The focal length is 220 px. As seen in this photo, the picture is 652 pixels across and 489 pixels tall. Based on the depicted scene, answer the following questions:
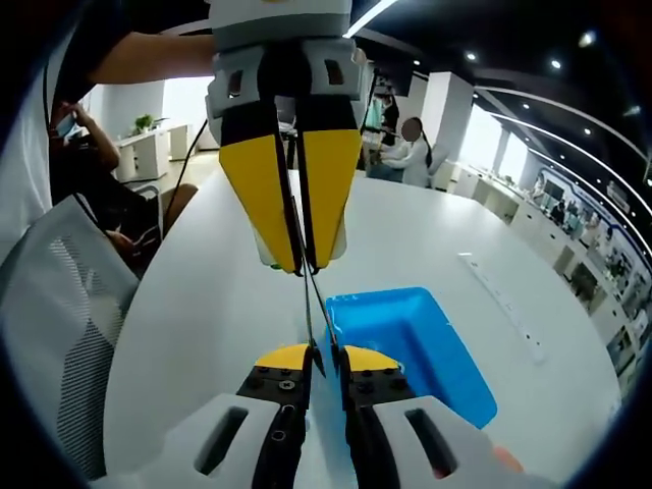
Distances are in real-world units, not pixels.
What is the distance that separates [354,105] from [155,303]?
0.916 ft

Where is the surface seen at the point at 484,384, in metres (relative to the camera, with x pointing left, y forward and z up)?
(-0.141, 0.127, -0.122)

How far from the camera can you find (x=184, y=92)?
2499mm

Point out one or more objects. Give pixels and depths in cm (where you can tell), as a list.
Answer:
- thin tweezers [308, 311]
- blue container [408, 347]: 21.4 cm

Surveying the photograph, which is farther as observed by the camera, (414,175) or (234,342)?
(414,175)

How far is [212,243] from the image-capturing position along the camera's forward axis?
304 millimetres

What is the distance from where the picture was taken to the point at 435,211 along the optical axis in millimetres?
608

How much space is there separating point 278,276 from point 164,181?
297.3cm

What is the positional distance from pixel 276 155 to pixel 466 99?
4716 mm

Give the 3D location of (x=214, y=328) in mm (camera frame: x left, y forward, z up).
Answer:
(120, 195, -83)

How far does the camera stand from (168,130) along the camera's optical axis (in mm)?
2447

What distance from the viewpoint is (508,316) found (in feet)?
0.892

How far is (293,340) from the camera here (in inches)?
8.09

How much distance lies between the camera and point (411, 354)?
0.207 meters

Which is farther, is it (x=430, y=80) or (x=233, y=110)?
(x=430, y=80)

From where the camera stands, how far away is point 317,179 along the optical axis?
2.69 inches

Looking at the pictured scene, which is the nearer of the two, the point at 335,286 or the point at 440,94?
the point at 335,286

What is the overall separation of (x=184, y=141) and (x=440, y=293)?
4.036 m
